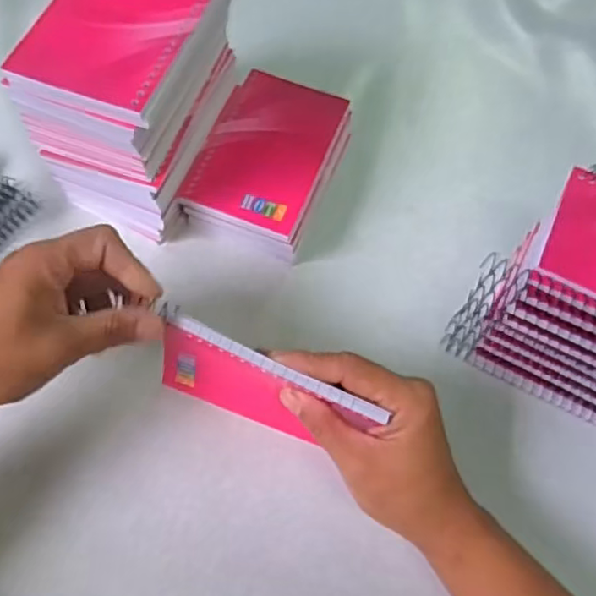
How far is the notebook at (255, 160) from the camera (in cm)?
43.2
